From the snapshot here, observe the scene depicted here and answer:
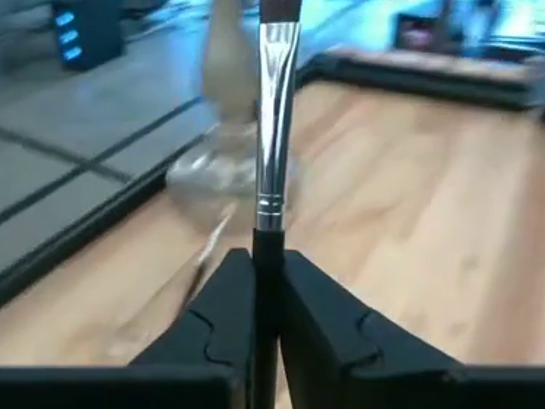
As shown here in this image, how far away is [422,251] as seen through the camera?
420 millimetres

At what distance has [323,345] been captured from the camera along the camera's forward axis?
2.73 inches

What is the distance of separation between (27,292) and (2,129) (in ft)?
9.11

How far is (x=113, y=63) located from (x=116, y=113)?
3.234ft

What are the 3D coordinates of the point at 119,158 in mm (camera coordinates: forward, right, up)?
(2362, -790, 236)

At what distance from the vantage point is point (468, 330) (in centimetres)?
35.1

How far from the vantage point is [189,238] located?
436 mm

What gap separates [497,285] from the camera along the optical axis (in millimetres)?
388

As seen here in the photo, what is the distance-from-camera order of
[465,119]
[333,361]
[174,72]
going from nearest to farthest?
1. [333,361]
2. [465,119]
3. [174,72]

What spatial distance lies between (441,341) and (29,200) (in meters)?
2.10

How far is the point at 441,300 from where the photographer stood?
14.79 inches

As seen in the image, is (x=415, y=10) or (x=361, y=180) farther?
(x=415, y=10)

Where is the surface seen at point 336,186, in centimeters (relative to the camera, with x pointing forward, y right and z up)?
(50.6, 6.6, 1.9)

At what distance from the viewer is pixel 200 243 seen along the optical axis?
432 millimetres

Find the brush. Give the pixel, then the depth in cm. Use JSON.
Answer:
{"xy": [268, 114], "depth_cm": 9.7}

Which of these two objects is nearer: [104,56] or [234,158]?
[234,158]

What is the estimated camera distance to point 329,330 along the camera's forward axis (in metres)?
0.07

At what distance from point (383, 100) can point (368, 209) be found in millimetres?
274
